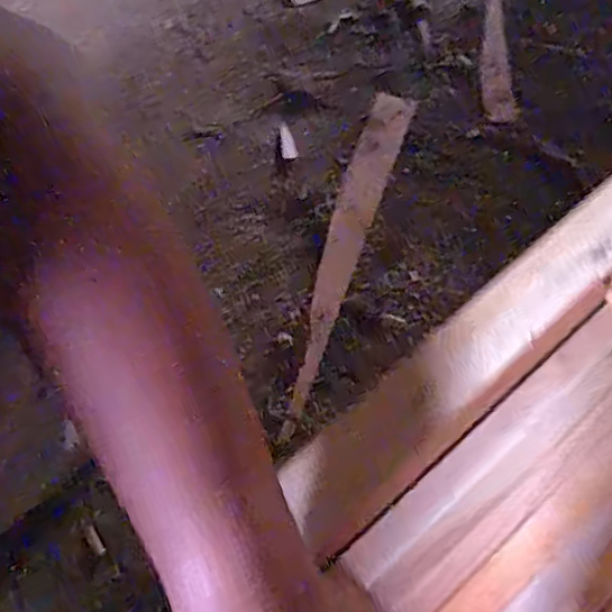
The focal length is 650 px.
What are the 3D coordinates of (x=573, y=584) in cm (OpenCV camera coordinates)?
(24.9, 25.5, 63.2)

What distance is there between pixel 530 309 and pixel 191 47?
0.672 meters

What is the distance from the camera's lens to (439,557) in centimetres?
64.8

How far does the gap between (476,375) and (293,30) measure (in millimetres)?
691

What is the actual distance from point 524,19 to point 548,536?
66.7 cm

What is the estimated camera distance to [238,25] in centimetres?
89.3

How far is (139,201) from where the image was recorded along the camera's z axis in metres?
0.729

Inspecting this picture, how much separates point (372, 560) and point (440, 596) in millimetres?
69

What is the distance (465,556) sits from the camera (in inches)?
25.46

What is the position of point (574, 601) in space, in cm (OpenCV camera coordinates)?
(24.7, 26.8, 62.6)

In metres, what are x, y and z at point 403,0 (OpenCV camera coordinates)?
(0.144, -0.450, 0.905)

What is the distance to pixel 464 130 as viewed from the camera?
2.733 ft

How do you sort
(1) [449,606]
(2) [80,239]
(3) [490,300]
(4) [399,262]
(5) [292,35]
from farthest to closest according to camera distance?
(5) [292,35] > (4) [399,262] > (2) [80,239] > (1) [449,606] > (3) [490,300]

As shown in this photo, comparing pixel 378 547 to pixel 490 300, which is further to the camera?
pixel 378 547

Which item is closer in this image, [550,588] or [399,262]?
[550,588]

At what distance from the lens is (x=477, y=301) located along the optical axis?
0.379 m

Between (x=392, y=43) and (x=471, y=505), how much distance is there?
2.009 feet

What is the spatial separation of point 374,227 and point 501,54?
0.314 m

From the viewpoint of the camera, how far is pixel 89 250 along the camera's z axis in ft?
2.319

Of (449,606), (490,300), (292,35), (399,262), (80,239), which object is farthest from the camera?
(292,35)

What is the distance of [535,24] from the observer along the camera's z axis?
2.852 ft

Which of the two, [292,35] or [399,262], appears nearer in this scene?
[399,262]

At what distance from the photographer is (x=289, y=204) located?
0.804m
